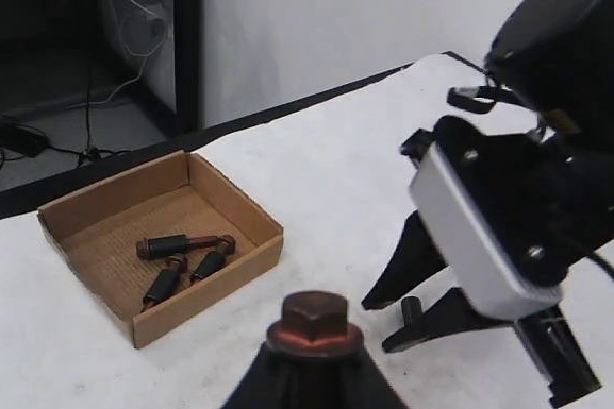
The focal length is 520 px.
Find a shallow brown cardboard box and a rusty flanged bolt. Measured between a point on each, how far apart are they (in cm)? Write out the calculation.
Shallow brown cardboard box: pixel (175, 193), depth ≈ 54.8 cm
Rusty flanged bolt: pixel (314, 328), depth ≈ 10.0 cm
Offset in the image plane ≈ 14.7 cm
Depth offset = 54.8 - 10.0 = 44.8 cm
Distance = √(offset in the image plane² + depth offset²) = √(14.7² + 44.8²) = 47.2 cm
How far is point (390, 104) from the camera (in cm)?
74.3
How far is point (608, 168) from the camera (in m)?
0.21
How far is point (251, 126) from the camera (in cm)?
66.0
